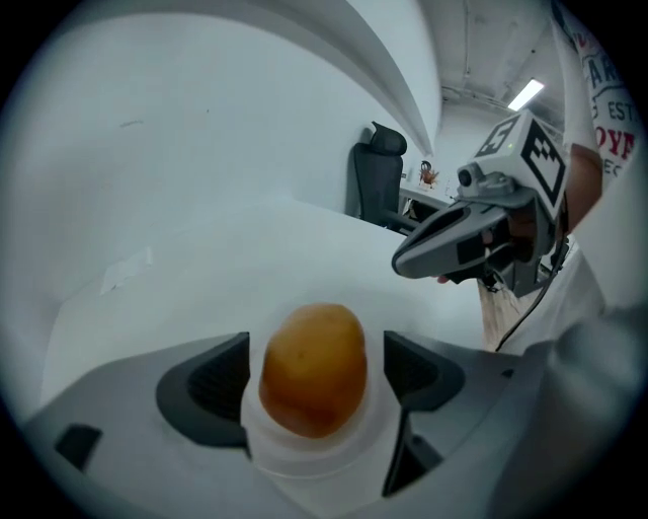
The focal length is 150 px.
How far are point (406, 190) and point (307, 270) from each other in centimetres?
129.9

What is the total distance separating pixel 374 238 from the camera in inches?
14.14

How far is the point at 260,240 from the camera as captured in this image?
31.1cm

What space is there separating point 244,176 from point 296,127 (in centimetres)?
25.0

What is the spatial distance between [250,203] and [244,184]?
0.200 ft

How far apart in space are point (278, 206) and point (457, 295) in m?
0.53

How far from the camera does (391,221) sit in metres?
0.69

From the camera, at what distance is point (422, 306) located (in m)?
0.22

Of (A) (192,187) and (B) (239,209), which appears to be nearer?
(A) (192,187)

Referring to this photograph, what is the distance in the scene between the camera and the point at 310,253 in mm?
293

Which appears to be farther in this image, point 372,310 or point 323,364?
point 372,310

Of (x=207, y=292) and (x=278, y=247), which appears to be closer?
(x=207, y=292)

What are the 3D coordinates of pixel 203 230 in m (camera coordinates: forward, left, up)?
(0.317, 0.299, 0.070)

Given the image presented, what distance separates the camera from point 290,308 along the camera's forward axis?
0.641 feet

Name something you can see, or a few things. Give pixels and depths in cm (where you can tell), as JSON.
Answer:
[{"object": "office chair", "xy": [375, 182], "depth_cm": 82.9}, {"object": "small white plate", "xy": [304, 468]}]

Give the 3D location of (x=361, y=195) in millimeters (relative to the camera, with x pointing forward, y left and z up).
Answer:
(798, -210, 353)

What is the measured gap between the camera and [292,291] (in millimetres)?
219

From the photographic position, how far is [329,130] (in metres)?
0.53
